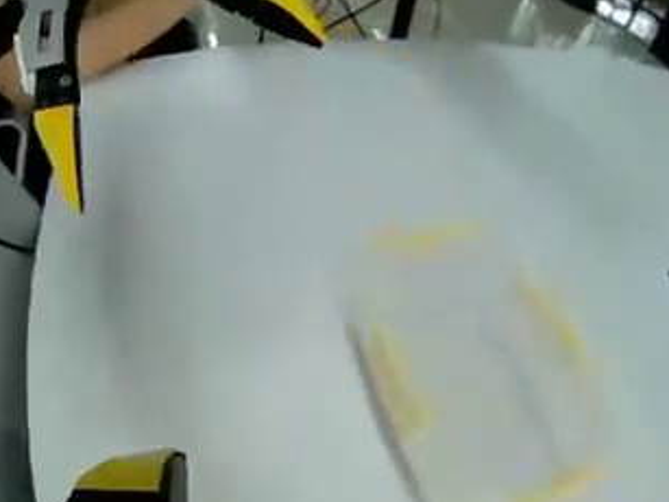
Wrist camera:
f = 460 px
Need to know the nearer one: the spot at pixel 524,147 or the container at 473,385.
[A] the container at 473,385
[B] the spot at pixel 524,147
[A]
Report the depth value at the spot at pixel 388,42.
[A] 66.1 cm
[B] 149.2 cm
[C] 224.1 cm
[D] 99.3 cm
[A]
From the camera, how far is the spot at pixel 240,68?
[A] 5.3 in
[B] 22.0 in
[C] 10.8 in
[B]
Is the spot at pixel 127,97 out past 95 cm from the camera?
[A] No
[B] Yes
[A]
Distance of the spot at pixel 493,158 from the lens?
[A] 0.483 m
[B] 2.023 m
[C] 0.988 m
[A]
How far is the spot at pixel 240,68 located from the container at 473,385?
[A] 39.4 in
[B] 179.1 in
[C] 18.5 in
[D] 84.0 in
[C]
